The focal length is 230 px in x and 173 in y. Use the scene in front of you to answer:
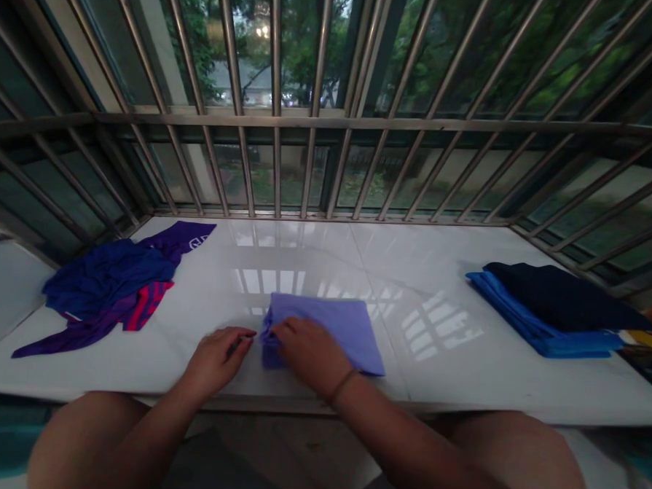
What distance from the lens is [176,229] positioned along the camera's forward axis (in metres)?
0.724

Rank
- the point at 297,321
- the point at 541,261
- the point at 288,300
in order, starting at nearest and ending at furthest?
the point at 297,321
the point at 288,300
the point at 541,261

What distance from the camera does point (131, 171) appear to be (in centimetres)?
67.0

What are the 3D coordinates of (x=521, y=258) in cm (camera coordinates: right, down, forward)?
(62.1, 5.9, 85.7)

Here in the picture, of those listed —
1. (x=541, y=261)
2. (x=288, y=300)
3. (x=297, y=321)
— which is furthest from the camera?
(x=541, y=261)

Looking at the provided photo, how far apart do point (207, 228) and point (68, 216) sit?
0.371 metres

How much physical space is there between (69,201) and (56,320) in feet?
1.264

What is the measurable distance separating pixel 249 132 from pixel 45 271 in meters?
0.712

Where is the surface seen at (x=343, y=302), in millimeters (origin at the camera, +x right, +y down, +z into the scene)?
(35, 176, 539)

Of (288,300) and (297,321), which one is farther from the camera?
(288,300)

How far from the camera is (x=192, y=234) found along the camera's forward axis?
72.3 centimetres

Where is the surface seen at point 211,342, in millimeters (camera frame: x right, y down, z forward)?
(-213, 242, 396)

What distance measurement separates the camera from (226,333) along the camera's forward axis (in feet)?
1.362

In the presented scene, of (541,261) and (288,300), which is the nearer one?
(288,300)

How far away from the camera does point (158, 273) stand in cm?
54.2

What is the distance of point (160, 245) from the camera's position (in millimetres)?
644

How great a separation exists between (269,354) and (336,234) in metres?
0.668

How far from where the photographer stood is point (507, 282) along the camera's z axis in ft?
2.088

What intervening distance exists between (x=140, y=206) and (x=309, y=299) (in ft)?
2.537

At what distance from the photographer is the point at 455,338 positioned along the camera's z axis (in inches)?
61.55

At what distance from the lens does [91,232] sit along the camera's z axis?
0.564 meters

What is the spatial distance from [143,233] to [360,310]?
0.774 m

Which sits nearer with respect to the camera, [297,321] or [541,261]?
[297,321]
